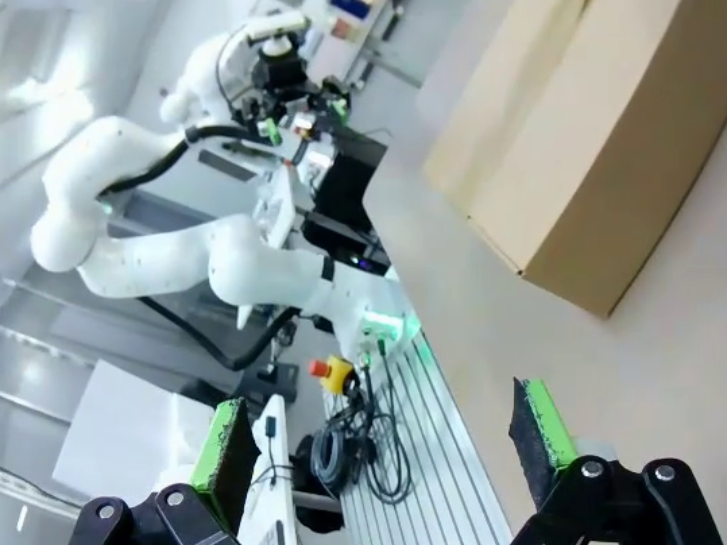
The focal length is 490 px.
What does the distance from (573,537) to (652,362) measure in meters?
0.291

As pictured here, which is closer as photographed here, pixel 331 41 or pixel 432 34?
pixel 331 41

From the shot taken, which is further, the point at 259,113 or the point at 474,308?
the point at 259,113

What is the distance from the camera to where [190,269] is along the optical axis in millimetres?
787

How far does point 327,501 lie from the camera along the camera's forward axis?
3.836 ft

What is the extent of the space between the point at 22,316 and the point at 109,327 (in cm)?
83.1

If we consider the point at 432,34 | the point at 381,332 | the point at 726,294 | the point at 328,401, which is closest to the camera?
the point at 726,294

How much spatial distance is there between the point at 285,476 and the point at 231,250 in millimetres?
502

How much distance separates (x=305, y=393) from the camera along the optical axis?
3.326 metres

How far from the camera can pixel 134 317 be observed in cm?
420.6

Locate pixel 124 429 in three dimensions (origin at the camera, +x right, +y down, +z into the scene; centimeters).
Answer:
(-56.5, 36.8, 103.1)

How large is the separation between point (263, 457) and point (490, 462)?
30.33 inches

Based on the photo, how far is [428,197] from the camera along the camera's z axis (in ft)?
2.465

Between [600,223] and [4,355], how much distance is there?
13.279 feet

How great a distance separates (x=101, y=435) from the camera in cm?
97.4

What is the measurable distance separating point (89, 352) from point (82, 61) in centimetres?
229.0

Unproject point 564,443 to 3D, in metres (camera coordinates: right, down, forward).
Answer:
(0.049, 0.041, 0.109)

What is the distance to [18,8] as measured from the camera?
1654 mm

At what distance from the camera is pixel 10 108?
6.737ft

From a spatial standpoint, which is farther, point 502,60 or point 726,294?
point 502,60

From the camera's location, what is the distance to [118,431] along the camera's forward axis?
3.333ft

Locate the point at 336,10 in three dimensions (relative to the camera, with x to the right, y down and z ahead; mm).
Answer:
(-97, -959, 1627)

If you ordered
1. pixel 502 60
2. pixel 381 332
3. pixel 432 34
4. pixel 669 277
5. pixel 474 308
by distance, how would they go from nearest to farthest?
pixel 669 277 < pixel 502 60 < pixel 474 308 < pixel 381 332 < pixel 432 34
